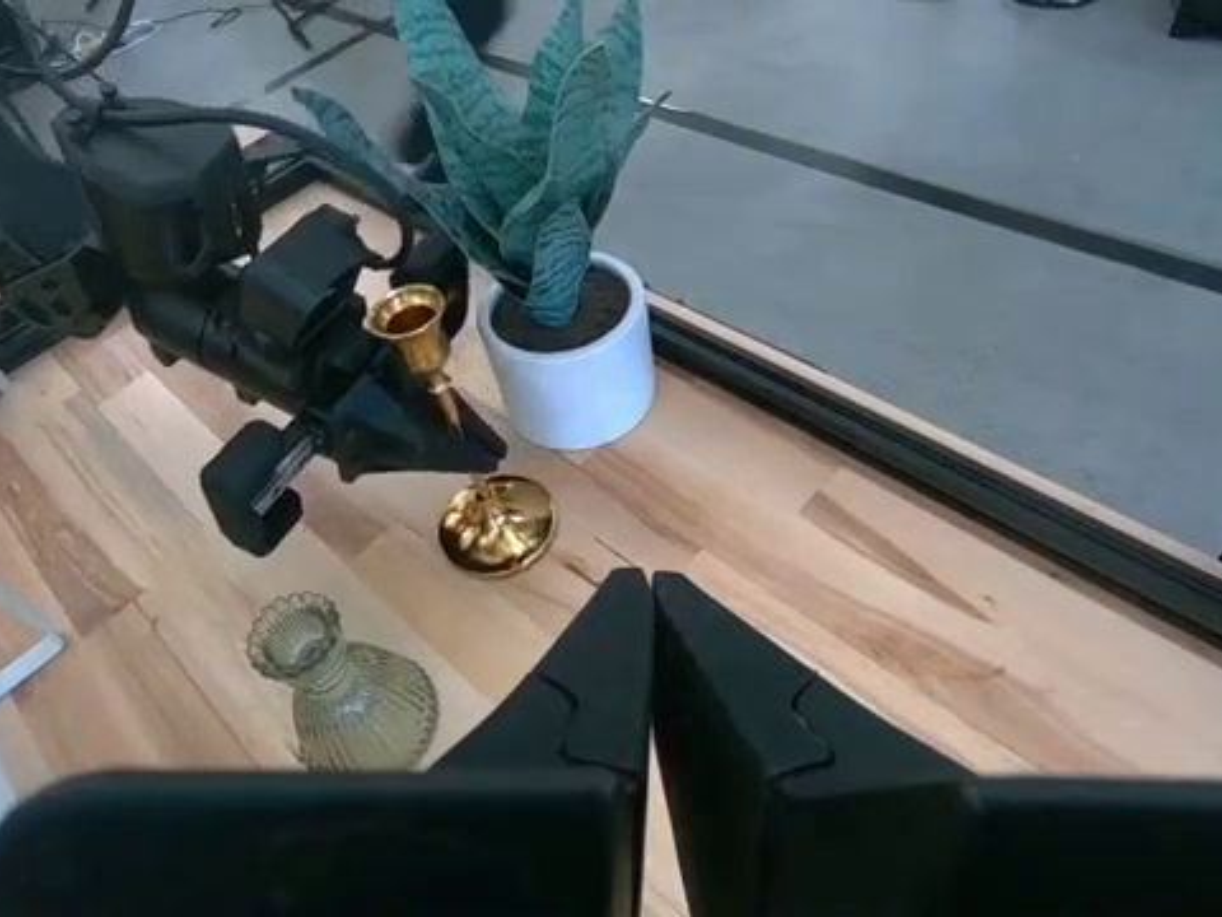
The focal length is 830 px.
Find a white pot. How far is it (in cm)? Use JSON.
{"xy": [579, 393], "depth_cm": 46.7}
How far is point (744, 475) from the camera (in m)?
0.463
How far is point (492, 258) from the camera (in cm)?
42.1
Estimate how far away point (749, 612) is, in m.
0.408
